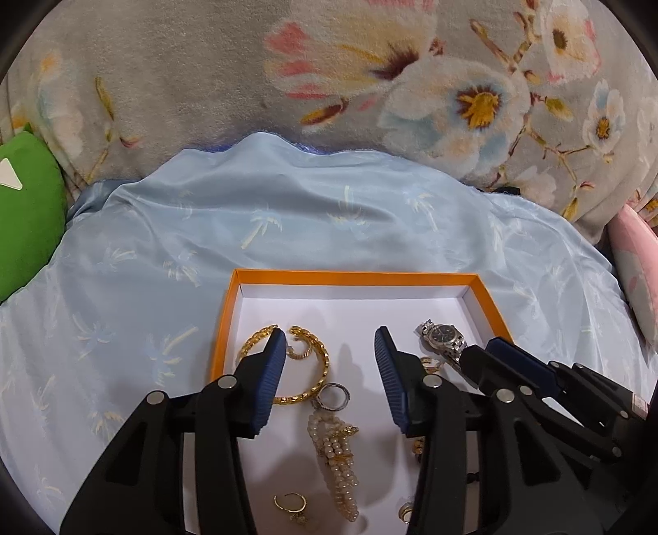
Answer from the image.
The z-distance from the camera to the silver watch seen at (442, 334) is 17.3 centimeters.
Measured point to point, point (429, 418) and the orange box seen at (354, 277) are 13.3 centimeters apart.
Relative to the camera, the light blue satin cloth seen at (288, 222) sits at a depth of 23.8 centimeters.
The orange box seen at (354, 277) sits 18.9 centimeters from the camera.
Measured point to point, the grey floral blanket seen at (247, 62) and point (223, 343) are 26.8 centimeters apart.
The real-world distance between the light blue satin cloth seen at (288, 222) and the silver watch seen at (442, 334) is approximately 16.9 centimeters.
